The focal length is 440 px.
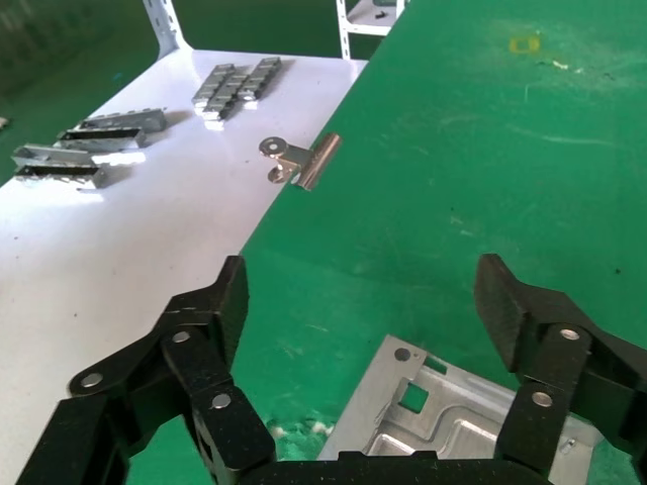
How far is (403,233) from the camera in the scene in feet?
1.027

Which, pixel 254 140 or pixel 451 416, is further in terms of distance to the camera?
pixel 254 140

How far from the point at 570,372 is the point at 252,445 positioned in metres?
0.071

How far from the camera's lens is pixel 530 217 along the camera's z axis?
0.314 meters

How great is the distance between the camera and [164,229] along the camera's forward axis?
1.656ft

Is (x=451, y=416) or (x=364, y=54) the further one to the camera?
(x=364, y=54)

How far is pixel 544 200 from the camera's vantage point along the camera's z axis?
0.325m

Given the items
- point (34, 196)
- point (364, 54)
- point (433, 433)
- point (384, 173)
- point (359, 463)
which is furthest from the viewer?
point (364, 54)

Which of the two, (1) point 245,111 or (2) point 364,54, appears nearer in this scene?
(1) point 245,111

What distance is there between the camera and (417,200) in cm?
33.5

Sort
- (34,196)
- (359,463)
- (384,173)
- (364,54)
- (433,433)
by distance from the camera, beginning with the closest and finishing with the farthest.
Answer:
1. (359,463)
2. (433,433)
3. (384,173)
4. (34,196)
5. (364,54)

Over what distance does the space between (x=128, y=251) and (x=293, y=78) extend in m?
0.393

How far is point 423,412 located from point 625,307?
14.2 cm

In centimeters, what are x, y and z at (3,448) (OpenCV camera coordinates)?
(-25.5, 16.4, 35.0)

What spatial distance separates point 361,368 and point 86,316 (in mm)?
313

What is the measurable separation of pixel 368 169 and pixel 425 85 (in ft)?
0.487

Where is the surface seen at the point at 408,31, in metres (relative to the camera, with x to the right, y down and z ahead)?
(0.104, -0.257, 0.534)

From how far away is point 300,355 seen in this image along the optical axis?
256 mm

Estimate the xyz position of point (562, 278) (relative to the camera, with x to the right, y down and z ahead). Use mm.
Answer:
(153, 23, 276)

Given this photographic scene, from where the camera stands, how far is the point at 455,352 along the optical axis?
0.248 meters

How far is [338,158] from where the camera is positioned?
0.379m

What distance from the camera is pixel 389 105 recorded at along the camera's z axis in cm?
42.9

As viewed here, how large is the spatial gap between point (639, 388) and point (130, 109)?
0.763 m
